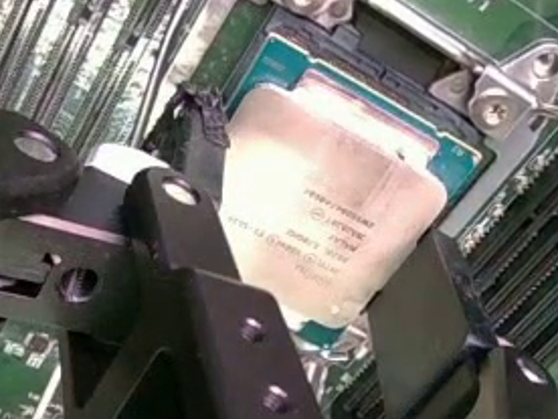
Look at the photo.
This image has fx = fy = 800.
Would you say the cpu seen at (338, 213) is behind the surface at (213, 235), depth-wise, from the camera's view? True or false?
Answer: true
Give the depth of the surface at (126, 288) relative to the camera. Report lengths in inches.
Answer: Approximately 4.3 inches.
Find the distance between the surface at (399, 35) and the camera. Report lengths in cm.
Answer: It's 16.5 centimeters away.
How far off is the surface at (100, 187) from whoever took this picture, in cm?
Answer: I'd say 11.7 centimeters.
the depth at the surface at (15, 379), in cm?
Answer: The surface at (15, 379) sits about 21.4 centimeters away.
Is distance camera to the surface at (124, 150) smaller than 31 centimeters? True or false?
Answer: true
